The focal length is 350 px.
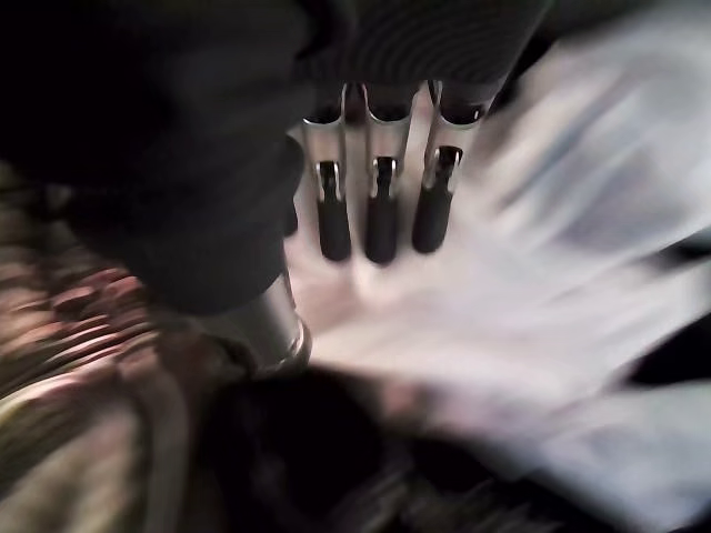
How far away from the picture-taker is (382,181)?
124 mm

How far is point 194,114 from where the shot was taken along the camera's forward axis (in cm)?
4.6

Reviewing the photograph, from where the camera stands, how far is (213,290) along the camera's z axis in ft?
0.242

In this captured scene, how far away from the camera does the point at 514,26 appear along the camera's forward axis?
0.060 m

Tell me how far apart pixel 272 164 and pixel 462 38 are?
0.130ft

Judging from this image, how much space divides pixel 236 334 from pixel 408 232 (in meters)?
0.086

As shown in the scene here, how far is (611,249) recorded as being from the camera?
0.142 m

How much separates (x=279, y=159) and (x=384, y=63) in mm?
26

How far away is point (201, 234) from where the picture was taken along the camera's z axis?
61 millimetres

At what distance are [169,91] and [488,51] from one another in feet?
0.182

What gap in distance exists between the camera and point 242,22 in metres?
0.042

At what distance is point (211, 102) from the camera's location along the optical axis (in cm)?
4.6

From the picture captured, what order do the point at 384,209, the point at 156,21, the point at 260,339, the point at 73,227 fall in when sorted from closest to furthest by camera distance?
1. the point at 156,21
2. the point at 73,227
3. the point at 260,339
4. the point at 384,209

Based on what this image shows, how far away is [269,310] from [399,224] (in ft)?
0.255

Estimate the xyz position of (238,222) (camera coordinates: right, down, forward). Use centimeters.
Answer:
(-1.8, -1.1, 6.2)

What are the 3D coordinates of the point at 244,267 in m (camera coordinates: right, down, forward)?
(-0.019, -0.003, 0.071)

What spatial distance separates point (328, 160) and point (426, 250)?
0.053 m

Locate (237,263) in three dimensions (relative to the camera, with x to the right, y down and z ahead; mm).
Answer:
(-20, -4, 70)

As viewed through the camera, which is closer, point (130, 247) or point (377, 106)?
point (130, 247)

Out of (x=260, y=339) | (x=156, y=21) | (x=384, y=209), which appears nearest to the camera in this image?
(x=156, y=21)

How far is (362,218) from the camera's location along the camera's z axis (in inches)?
5.71

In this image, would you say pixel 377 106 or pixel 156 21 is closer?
pixel 156 21
